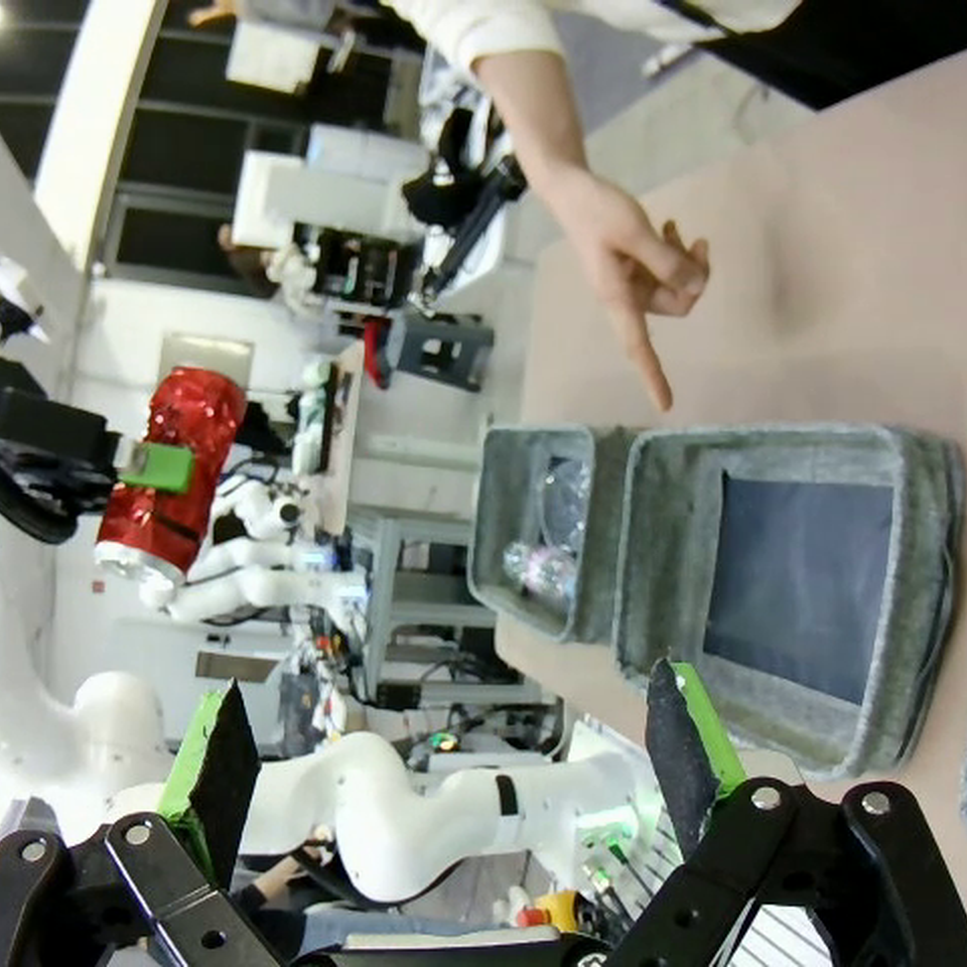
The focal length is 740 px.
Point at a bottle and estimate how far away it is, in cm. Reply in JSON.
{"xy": [538, 569], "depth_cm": 84.5}
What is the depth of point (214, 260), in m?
5.504
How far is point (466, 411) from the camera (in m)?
4.123
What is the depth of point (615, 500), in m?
0.697
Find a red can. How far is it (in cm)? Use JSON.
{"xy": [154, 528], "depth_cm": 37.6}
